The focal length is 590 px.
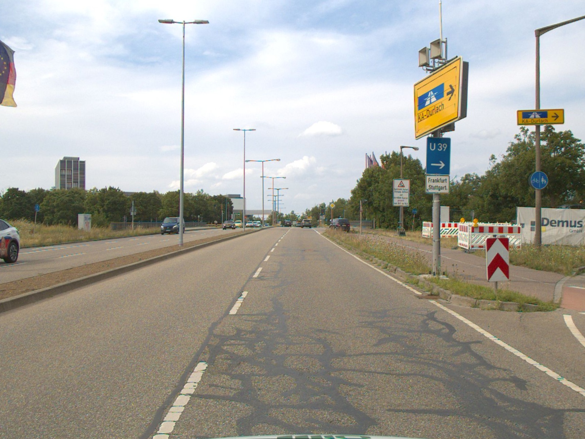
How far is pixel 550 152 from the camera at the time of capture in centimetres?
5572

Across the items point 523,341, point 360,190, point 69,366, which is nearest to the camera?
point 69,366

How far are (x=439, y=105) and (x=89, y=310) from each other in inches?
366

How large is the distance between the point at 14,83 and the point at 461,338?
6196cm

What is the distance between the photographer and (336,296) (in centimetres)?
1136

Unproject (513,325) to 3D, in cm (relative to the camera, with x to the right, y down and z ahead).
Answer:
(321, 147, 861)

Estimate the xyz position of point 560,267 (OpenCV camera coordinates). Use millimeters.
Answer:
(8443, 1452, 18629)

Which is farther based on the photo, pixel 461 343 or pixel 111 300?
pixel 111 300

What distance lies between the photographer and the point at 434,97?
14527 millimetres

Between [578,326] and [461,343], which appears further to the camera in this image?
[578,326]

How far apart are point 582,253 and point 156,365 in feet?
63.0

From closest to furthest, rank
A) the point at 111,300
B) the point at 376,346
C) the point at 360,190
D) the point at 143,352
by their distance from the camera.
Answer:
the point at 143,352 → the point at 376,346 → the point at 111,300 → the point at 360,190

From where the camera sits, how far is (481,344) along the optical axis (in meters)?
7.35

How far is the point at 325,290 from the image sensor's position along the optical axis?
1236 cm

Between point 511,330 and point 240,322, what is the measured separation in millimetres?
3818

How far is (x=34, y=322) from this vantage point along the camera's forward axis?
846 cm

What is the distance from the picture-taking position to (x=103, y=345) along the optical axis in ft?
22.8

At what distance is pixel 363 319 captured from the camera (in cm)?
893

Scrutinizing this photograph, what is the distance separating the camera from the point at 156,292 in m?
11.8

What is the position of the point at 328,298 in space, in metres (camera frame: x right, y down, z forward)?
(0.69, 1.42, 11.18)

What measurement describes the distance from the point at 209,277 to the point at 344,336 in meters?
7.49

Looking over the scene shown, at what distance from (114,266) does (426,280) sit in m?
8.24

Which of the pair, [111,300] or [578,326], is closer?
[578,326]
